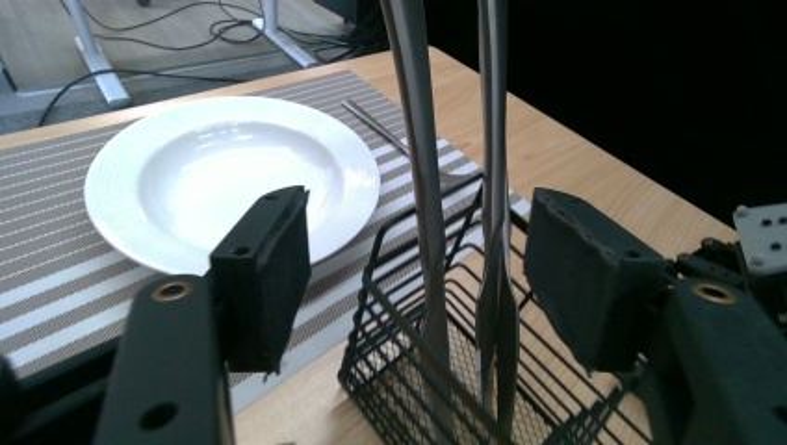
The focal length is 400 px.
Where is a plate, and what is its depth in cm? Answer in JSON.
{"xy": [180, 171], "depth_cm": 33.0}
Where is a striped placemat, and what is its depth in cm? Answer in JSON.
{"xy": [73, 282], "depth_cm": 26.1}
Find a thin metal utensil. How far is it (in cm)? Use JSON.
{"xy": [375, 125], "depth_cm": 44.5}
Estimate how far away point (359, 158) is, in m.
0.349
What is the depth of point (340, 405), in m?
0.238
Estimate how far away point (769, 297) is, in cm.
23.8
